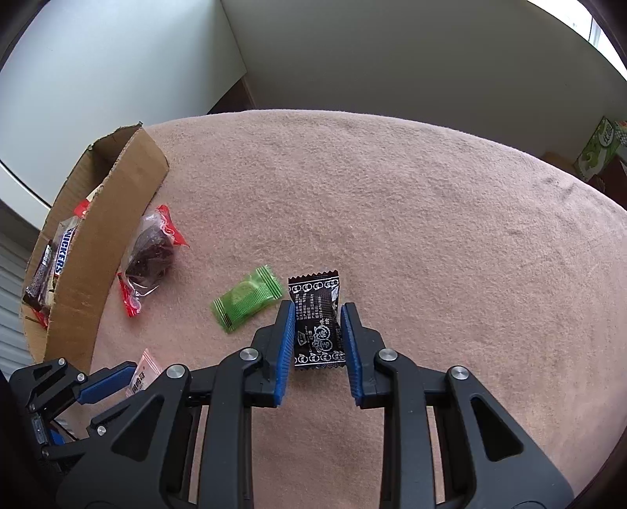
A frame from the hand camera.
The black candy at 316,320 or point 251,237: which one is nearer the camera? black candy at 316,320
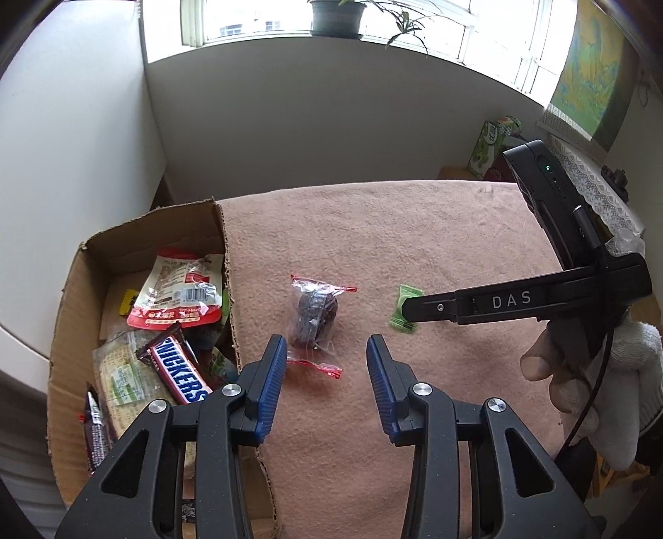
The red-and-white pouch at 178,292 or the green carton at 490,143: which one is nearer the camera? red-and-white pouch
